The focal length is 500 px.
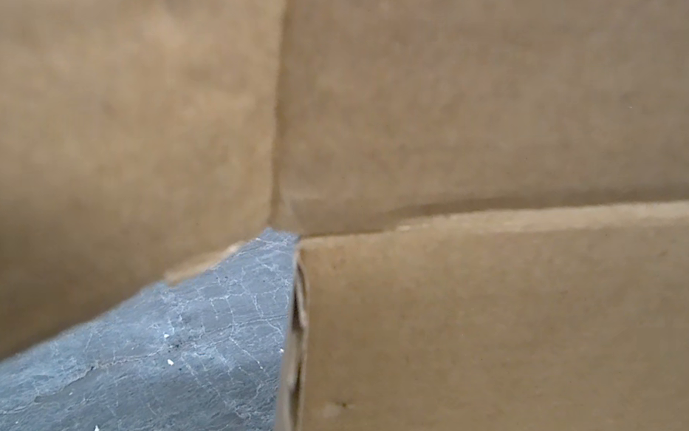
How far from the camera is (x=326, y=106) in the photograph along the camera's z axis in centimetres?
5.6

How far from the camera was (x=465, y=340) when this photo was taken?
8.5 centimetres

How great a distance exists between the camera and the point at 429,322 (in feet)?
0.263

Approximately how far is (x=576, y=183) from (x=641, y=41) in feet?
0.061

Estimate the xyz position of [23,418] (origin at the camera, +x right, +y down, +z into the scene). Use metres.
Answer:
(-0.178, 0.105, 0.250)

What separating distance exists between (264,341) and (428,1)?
0.300m

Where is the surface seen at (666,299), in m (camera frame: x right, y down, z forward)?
(0.053, 0.013, 0.091)

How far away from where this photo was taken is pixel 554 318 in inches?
3.43

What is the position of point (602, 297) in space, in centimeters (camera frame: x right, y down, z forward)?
(4.1, 1.3, 8.6)

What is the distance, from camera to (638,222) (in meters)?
0.076

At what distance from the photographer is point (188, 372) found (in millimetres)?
294

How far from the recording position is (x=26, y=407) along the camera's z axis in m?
0.256

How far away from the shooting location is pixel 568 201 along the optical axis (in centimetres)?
7.4

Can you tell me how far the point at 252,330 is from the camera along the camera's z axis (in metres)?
0.336

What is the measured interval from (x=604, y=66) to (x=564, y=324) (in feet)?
0.144

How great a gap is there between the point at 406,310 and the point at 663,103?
0.040 metres

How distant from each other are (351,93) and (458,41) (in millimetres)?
12

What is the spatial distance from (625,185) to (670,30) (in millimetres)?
21
